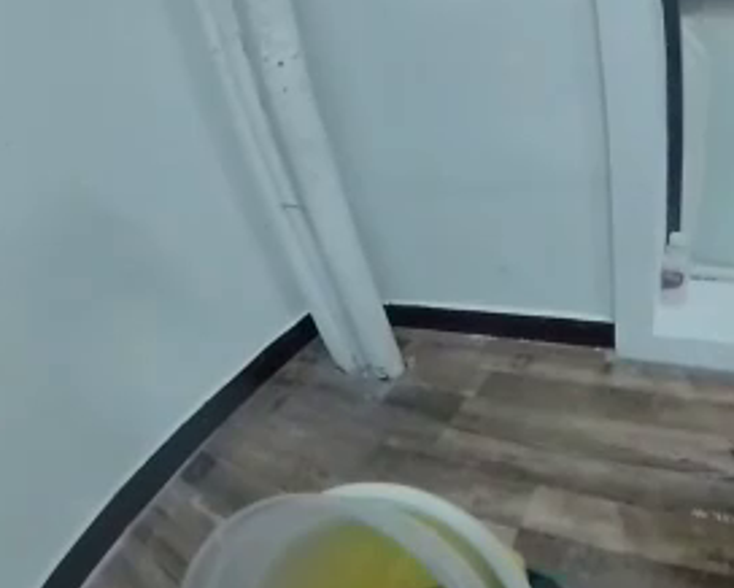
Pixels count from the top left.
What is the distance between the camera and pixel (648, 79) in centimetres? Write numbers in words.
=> fifty-eight centimetres
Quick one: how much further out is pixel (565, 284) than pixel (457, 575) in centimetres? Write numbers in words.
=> eighty-two centimetres
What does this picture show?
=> It shows the corner of a room with pale walls, white pipes running down to a wood-look floor, and a rounded translucent and yellow object at the bottom edge.
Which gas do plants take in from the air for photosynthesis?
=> Carbon dioxide
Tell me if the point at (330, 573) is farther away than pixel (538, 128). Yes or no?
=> no
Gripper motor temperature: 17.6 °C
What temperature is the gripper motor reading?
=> The gripper motor is reading 17.6 °C.
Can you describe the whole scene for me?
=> Two pale walls with dark baseboards meet in a corner, where white pipes run down to a brown and grey wood-look floor. On the right there is a white frame with a dark vertical strip and a small pale item beside it. A rounded object with pale rims and a yellow area is in the foreground at the bottom.
